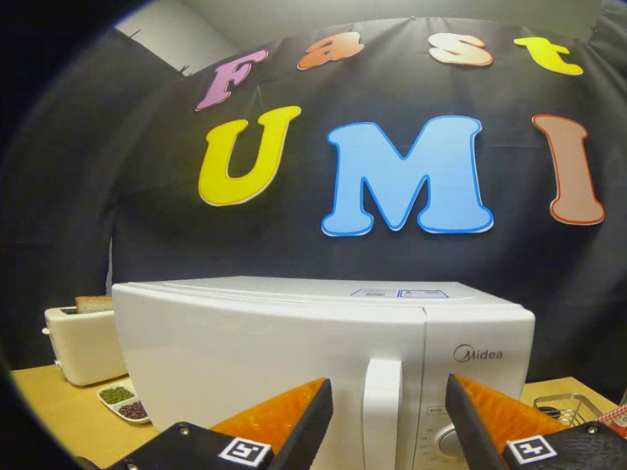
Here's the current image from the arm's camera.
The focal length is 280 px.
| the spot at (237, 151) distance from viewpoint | 70.7cm. |
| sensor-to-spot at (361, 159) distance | 55.3cm. |
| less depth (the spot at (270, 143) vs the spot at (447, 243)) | The spot at (447, 243). |
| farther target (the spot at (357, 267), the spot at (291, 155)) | The spot at (291, 155). |
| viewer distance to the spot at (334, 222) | 54.9cm. |
